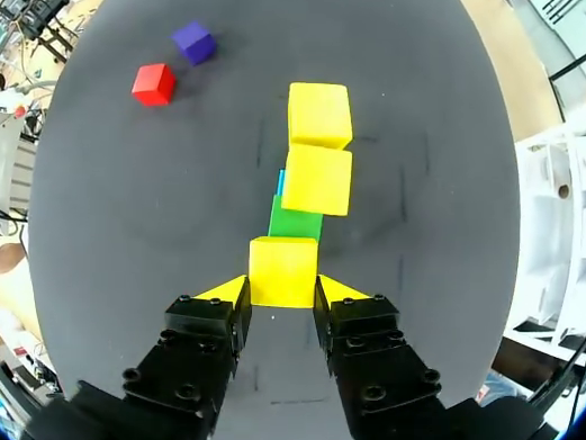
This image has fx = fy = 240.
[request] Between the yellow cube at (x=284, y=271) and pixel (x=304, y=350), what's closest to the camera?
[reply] the yellow cube at (x=284, y=271)
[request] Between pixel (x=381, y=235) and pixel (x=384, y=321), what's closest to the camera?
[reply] pixel (x=384, y=321)
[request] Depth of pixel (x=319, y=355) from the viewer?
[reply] ~19.7 centimetres
